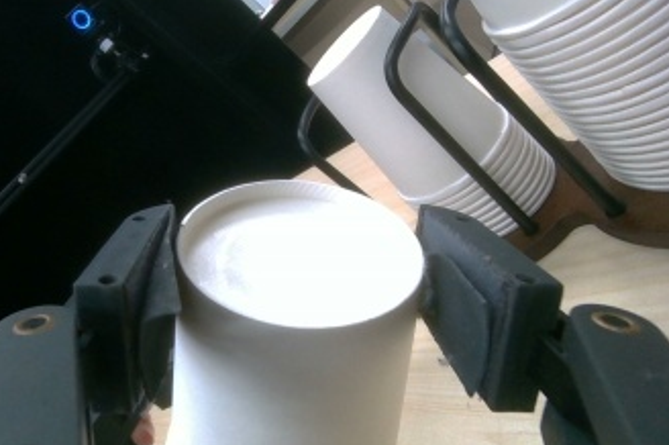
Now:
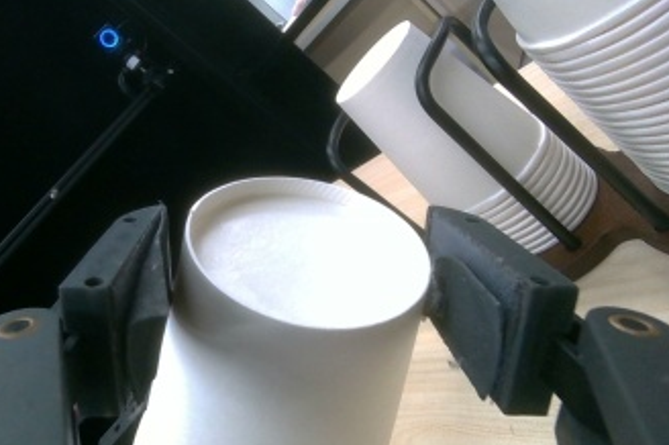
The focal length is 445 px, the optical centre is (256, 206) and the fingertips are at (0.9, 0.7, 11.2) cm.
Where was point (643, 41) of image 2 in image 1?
[600, 29]
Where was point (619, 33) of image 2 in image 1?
[578, 20]
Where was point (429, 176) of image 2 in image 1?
[398, 161]
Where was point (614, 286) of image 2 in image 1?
[568, 269]
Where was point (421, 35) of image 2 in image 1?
[391, 20]
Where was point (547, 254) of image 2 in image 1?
[508, 238]
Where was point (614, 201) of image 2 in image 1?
[571, 187]
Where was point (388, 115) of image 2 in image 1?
[358, 99]
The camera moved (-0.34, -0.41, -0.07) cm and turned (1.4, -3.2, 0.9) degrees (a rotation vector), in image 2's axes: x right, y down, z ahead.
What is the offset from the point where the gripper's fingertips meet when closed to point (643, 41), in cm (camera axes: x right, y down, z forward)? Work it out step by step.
In image 1: (600, 29)
Lens distortion: small, but the shift is too small to rely on once the turn is undone
Depth by eye ≈ 14.5 cm
Right of the camera = (x - centre x) × depth / focal length = (643 - 256) × 14.5 / 445 = 12.6 cm
Down from the camera = (y - centre y) × depth / focal length = (41 - 206) × 14.5 / 445 = -5.4 cm
From the fingertips = (right, down, depth) - fingertips = (12.6, -5.4, 14.5) - (0.9, 0.7, 11.2) = (11.7, -6.1, 3.3) cm
If I closed now, would that point be between the fingertips? no
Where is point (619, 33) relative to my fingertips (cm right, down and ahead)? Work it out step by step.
In image 1: (578, 20)
Lens distortion: small, but the shift is too small to rely on once the turn is undone
Depth by eye ≈ 14.6 cm
Right of the camera = (x - centre x) × depth / focal length = (619 - 256) × 14.6 / 445 = 11.9 cm
Down from the camera = (y - centre y) × depth / focal length = (33 - 206) × 14.6 / 445 = -5.7 cm
From the fingertips = (right, down, depth) - fingertips = (11.9, -5.7, 14.6) - (0.9, 0.7, 11.2) = (11.0, -6.4, 3.4) cm
If I closed now, would that point be between the fingertips? no
